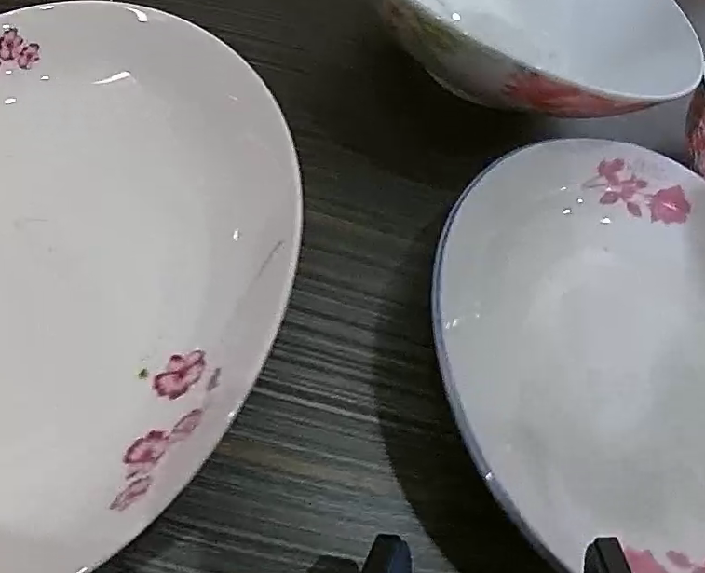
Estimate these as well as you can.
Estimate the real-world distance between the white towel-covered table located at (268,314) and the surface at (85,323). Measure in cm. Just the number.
not in view

